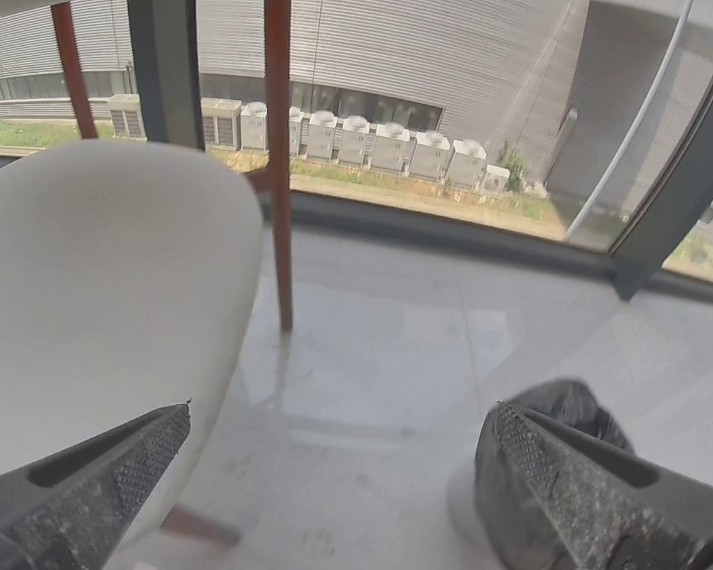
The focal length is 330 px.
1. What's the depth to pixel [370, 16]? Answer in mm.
566 mm.
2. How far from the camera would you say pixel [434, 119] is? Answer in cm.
74.1 cm.
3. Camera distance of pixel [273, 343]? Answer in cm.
66.6 cm.
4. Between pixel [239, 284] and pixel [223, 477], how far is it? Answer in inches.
16.9 in.
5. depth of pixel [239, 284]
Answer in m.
0.240 m.
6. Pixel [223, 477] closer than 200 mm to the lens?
No.
